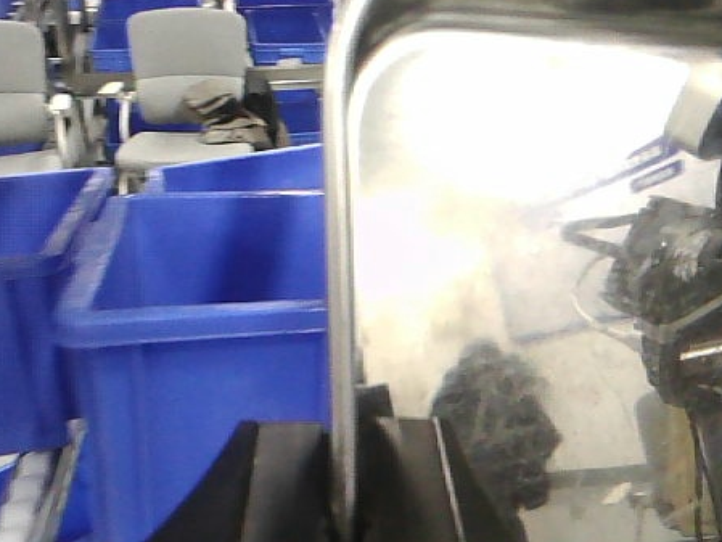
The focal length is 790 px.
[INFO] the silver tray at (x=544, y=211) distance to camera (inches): 6.8
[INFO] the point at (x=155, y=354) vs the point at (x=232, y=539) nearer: point at (x=232, y=539)
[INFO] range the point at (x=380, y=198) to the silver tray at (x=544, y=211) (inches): 1.5
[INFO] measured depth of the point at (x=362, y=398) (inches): 5.1
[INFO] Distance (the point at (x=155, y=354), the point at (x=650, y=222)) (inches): 13.8
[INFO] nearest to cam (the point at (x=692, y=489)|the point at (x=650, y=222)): point at (x=650, y=222)
